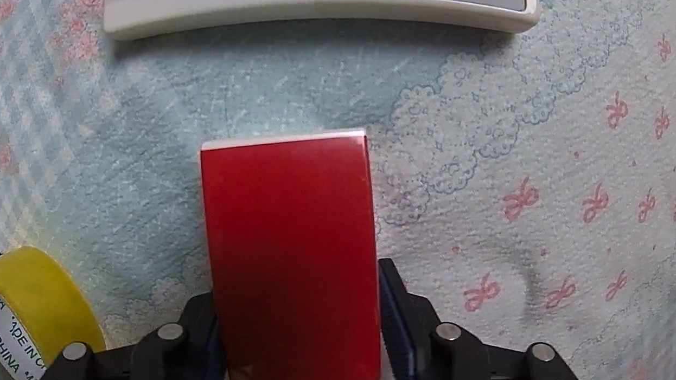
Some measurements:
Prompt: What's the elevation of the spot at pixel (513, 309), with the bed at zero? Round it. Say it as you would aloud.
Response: Zero centimetres

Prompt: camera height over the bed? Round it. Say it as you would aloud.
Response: Eleven centimetres

